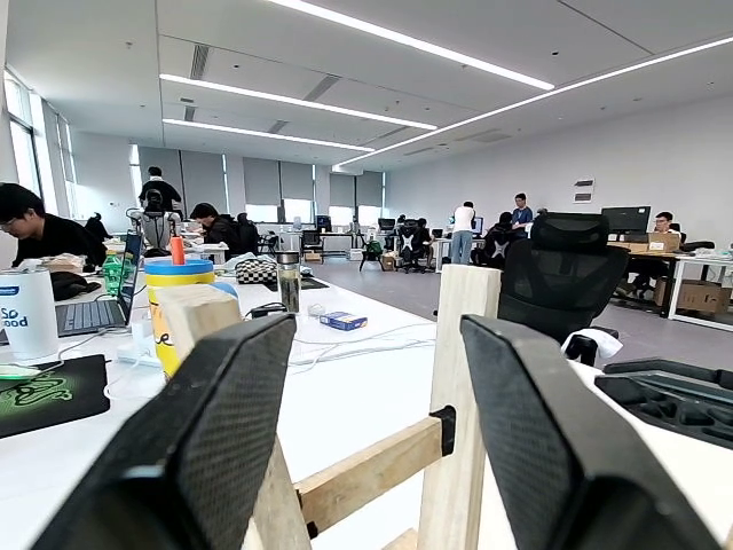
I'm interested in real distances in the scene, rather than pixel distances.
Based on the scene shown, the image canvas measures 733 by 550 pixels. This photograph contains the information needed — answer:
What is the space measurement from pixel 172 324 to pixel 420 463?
0.161m

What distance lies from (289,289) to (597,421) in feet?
3.106

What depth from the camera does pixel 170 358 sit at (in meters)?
0.472

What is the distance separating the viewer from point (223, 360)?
66mm

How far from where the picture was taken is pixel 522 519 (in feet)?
0.216

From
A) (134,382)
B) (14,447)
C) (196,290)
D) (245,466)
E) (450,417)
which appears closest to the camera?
(245,466)

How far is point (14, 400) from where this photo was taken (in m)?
0.501

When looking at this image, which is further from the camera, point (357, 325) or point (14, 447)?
point (357, 325)

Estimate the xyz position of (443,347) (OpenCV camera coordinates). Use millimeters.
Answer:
(48, 33, 236)

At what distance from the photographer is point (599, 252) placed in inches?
54.40

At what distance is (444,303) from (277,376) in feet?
0.552

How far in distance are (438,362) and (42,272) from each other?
2.598 ft

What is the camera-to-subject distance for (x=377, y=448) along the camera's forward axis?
0.189 metres

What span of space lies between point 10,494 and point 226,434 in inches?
17.69

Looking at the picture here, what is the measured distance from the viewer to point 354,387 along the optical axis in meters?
0.559

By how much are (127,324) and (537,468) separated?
1.022 meters

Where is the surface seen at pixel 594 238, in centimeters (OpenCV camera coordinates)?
(88.3, -24.1, 138.7)

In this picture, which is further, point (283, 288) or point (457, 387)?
point (283, 288)

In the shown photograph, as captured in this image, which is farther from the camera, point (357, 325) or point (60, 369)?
point (357, 325)

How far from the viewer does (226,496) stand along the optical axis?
63mm

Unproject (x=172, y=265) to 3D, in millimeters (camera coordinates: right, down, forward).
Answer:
(-266, -45, 459)

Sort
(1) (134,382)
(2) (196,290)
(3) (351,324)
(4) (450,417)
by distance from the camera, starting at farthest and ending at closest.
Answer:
(3) (351,324) > (1) (134,382) > (4) (450,417) > (2) (196,290)

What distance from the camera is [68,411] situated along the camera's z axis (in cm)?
47.6
